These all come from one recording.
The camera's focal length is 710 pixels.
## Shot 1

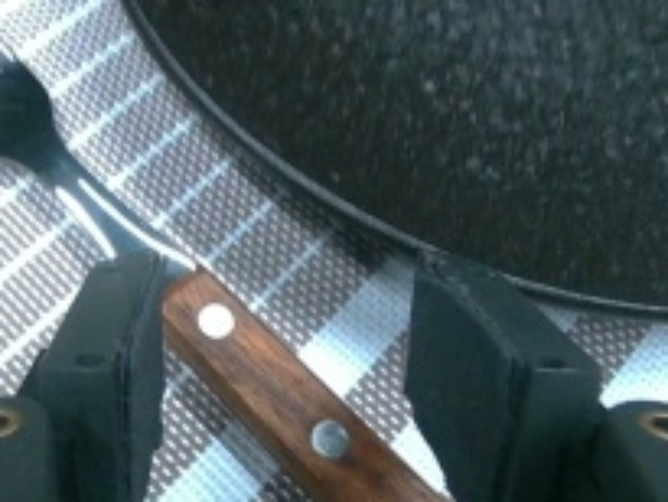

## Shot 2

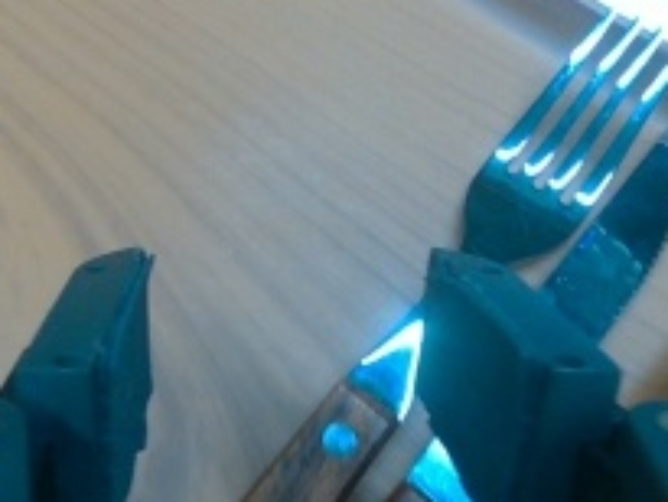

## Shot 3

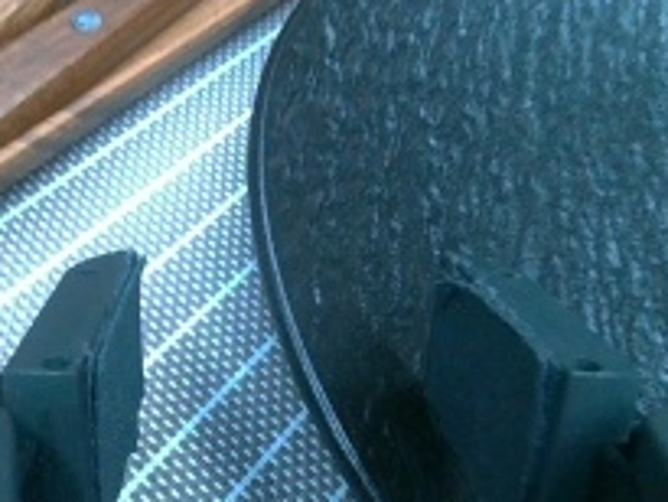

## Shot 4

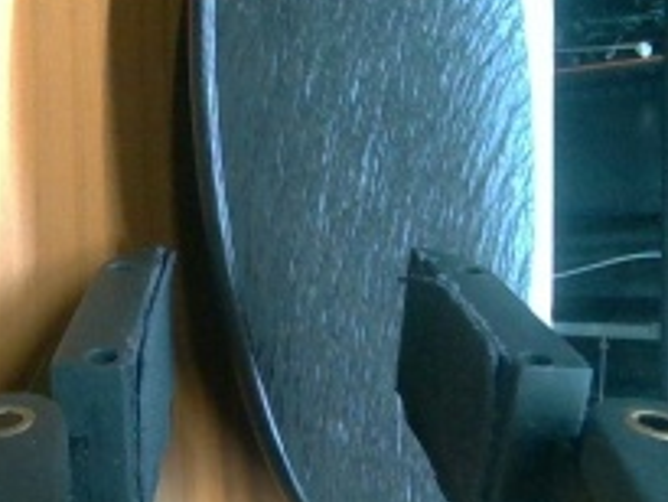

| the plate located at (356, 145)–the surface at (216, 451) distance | 7.6 centimetres. |
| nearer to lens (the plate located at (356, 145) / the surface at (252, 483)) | The surface at (252, 483). |
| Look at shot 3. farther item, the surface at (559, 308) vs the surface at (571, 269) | The surface at (571, 269). |
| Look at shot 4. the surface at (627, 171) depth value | 178.3 centimetres. |
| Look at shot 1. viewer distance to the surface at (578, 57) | 16.0 centimetres. |
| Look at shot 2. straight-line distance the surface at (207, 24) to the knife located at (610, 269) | 11.1 centimetres. |
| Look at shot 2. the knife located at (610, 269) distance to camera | 15.3 centimetres. |
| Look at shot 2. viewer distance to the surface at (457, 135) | 16.9 centimetres. |
